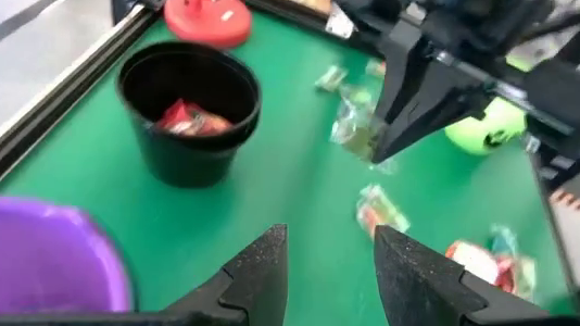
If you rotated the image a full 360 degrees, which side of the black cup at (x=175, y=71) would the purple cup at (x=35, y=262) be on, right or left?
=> left
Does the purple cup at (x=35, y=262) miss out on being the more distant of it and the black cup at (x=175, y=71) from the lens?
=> yes
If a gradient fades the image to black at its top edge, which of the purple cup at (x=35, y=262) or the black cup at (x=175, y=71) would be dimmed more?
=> the black cup
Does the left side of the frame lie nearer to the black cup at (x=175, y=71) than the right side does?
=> yes
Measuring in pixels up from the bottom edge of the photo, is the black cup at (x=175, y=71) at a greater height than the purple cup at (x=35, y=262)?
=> yes
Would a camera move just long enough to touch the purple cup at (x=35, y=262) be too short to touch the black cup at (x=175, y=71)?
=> yes
